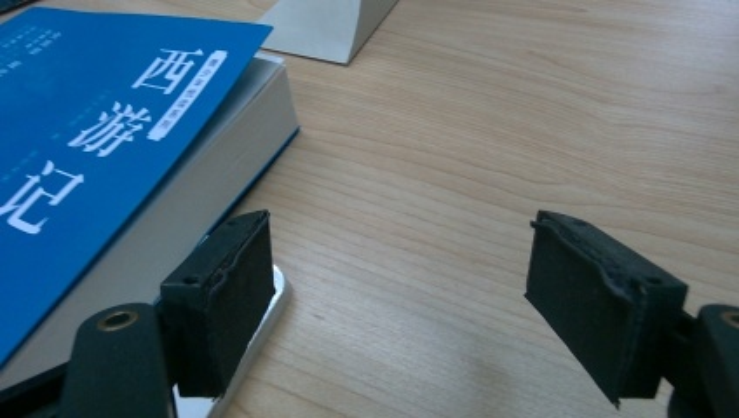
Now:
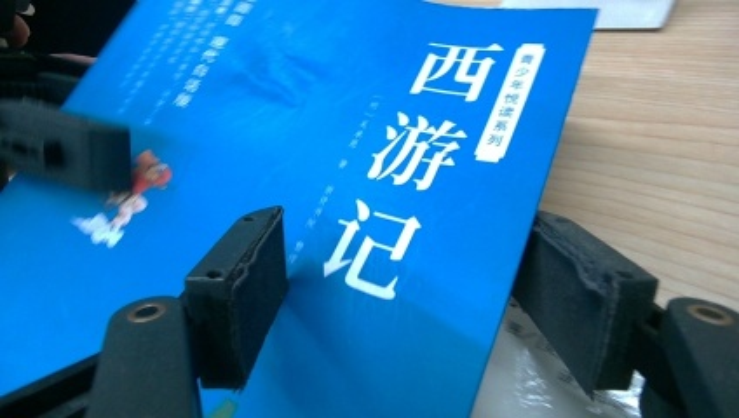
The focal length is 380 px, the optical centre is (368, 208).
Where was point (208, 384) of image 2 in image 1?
on the gripper
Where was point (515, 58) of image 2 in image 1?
[206, 61]
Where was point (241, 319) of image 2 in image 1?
on the gripper
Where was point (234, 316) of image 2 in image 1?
on the gripper
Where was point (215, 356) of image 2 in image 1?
on the gripper
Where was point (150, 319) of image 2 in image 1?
on the gripper
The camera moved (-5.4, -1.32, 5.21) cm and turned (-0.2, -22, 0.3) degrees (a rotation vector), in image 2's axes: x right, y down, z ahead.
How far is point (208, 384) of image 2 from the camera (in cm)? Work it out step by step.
Same point in image 1: it moves with the camera, so can't triangulate
Depth ≈ 7.1 cm
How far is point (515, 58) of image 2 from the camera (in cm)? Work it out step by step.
Same point in image 1: (206, 61)
Lens distortion: small
Corrected for the turn = (206, 61) rotated by (0.2, 22, -0.3) degrees = (360, 72)
Parallax in x = 360 − 515 = -155 px
Pixels from centre = 360 − 368 = -8 px
Depth = (focal length × move right − pixels from centre × move ahead) ÷ parallax = (380 × (-5.4) − (-8) × 5.21) ÷ (-155) = (-2052 − (-41.68)) ÷ (-155) = -2010.32 ÷ (-155) = 13.0 cm
